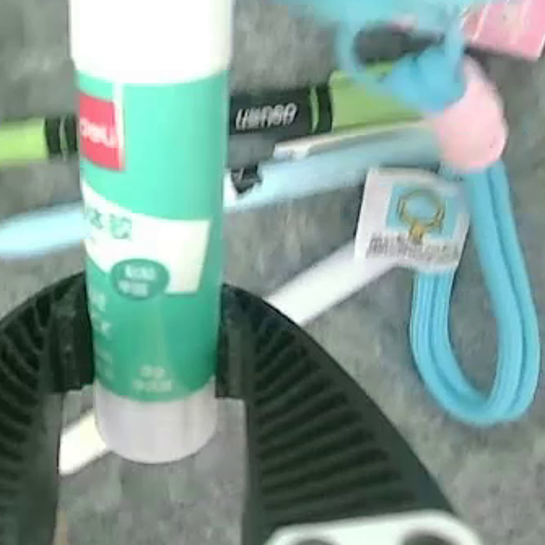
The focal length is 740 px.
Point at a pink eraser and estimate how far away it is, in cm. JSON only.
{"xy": [516, 15], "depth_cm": 18.9}
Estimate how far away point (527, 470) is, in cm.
24.7
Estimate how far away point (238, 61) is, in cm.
19.9
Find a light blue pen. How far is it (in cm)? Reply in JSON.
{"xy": [41, 230], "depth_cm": 21.0}
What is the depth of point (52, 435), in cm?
10.0
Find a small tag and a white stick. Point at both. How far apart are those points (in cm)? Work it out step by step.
Small tag: pixel (412, 223), depth ≈ 21.5 cm
White stick: pixel (314, 282), depth ≈ 21.8 cm
Difference in the image plane ≈ 3.3 cm
Depth difference = 21.8 - 21.5 = 0.3 cm
Straight-line distance = √(difference in the image plane² + depth difference²) = √(3.3² + 0.3²) = 3.3 cm
